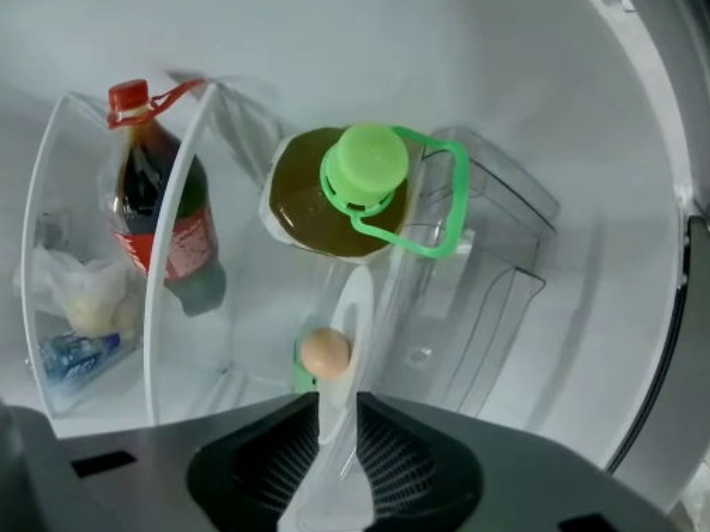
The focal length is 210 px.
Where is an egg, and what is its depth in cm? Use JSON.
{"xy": [326, 351], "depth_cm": 16.2}
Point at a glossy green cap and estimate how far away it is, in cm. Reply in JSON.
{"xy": [369, 158], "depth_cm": 7.3}
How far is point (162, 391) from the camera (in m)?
0.299
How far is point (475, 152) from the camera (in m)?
0.115
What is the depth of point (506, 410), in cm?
15.6
